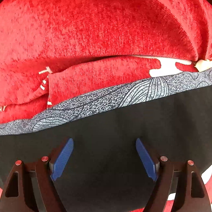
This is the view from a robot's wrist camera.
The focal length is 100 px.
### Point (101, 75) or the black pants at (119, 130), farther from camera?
From the camera's viewpoint, the farther of point (101, 75) and the black pants at (119, 130) is point (101, 75).

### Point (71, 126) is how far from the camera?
From the lens, point (71, 126) is about 15 centimeters away.

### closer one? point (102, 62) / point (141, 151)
Looking at point (102, 62) and point (141, 151), what sits nearer the lens is point (141, 151).

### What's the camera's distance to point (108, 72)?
In this image, the depth of point (108, 72) is roughly 17 centimeters.

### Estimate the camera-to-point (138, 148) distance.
Looking through the camera, point (138, 148) is about 11 centimeters away.

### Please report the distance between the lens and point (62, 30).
Seen from the camera, point (62, 30) lies at a depth of 10 centimeters.

